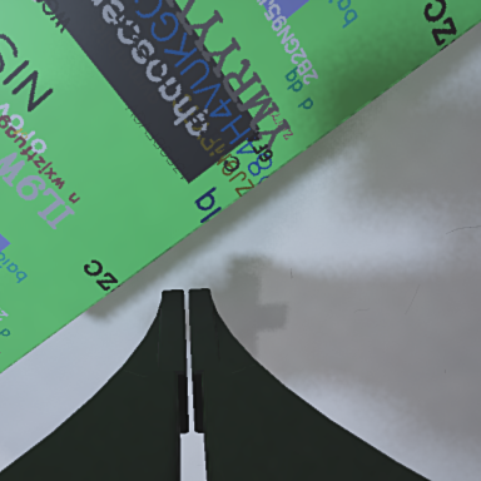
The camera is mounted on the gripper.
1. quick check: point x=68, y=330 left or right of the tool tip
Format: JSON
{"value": "left"}
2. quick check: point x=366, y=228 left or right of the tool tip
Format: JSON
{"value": "right"}
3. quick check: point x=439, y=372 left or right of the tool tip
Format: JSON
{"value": "right"}
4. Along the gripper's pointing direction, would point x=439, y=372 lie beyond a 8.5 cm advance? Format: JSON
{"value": false}
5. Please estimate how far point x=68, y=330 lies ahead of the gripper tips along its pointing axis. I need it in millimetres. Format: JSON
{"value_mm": 43}
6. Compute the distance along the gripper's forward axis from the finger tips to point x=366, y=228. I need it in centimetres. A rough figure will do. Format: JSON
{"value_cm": 5}
